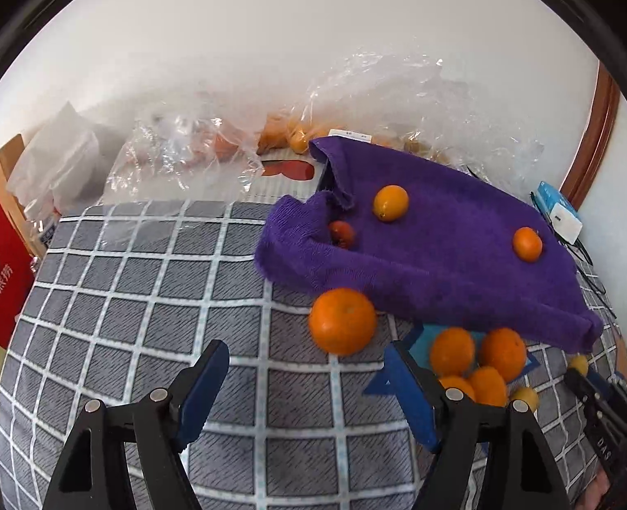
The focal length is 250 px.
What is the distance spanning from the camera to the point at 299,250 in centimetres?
15.0

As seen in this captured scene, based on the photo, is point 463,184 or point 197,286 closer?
point 197,286

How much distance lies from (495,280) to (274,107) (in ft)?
1.285

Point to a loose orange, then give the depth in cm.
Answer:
(342,321), 13.0 cm

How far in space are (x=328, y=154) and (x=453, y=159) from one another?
19.4 cm

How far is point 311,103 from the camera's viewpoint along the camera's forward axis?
0.309m

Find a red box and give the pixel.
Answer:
(5, 272)

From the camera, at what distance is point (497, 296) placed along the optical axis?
0.469ft

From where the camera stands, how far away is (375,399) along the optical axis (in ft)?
0.405

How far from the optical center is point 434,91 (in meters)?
0.304

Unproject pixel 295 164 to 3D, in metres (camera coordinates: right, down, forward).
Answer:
(-0.022, -0.114, 0.303)

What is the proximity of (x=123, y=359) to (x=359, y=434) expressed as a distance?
0.491ft

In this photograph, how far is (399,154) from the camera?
282mm

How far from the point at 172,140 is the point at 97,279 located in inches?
6.51

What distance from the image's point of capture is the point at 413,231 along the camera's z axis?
22.5 centimetres

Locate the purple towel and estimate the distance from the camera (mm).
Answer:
[455, 255], 211 mm

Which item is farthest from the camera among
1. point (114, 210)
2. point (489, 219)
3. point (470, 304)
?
point (489, 219)

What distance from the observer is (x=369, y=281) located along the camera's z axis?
151mm

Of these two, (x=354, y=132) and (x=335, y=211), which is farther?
(x=354, y=132)

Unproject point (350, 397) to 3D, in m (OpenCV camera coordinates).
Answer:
(0.021, 0.079, 0.123)

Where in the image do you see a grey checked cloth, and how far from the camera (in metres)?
(148, 321), 0.137 metres
